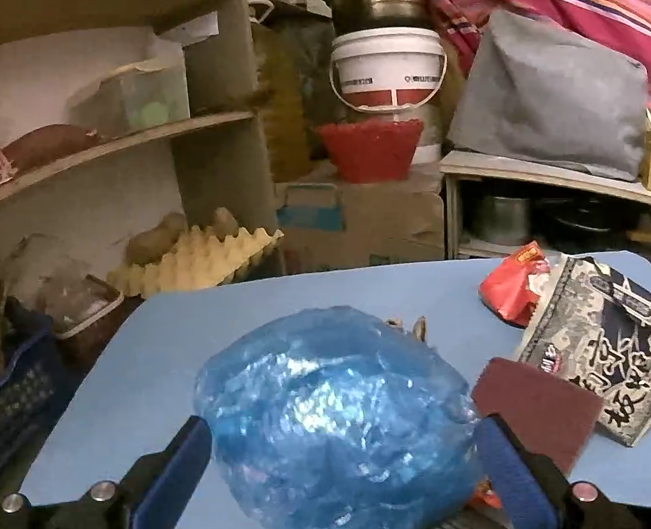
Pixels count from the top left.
Please compare the spot at pixel 574,358 and the spot at pixel 281,393 and say which is nearer to the camera. Comparing the spot at pixel 574,358 and the spot at pixel 281,393, the smaller distance from the camera belongs to the spot at pixel 281,393.
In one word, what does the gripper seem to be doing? Grasping
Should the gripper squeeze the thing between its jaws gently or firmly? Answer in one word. Gently
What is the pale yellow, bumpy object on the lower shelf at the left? It is an egg tray.
Estimate the distance from the camera to the printed snack packet at 617,353. The distance from the camera to the printed snack packet at 617,353 is 162 millimeters.
At what distance from the camera does the crumpled blue plastic bag at 336,429 appear? The z-distance from the camera to the crumpled blue plastic bag at 336,429 is 102 millimeters.
